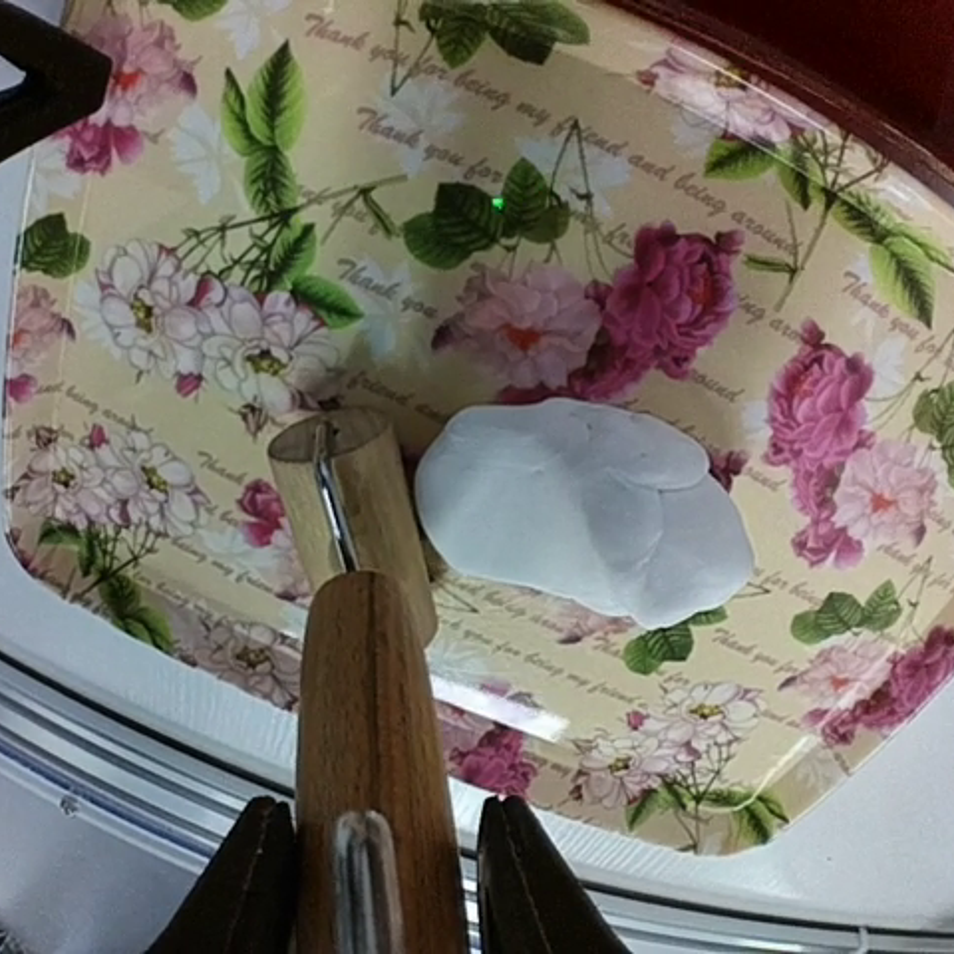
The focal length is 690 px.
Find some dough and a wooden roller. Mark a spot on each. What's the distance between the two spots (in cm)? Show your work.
Dough: pixel (591, 505), depth ≈ 14.4 cm
Wooden roller: pixel (364, 456), depth ≈ 14.7 cm
Difference in the image plane ≈ 5.0 cm
Depth difference = 14.7 − 14.4 = 0.3 cm
Distance = √(difference in the image plane² + depth difference²) = √(5.0² + 0.3²) = 5.0 cm
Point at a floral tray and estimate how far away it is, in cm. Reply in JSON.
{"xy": [418, 209], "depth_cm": 14.5}
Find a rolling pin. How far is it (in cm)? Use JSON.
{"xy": [368, 746], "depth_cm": 9.1}
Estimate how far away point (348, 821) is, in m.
0.08
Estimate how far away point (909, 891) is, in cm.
22.9
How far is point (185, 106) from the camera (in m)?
0.14
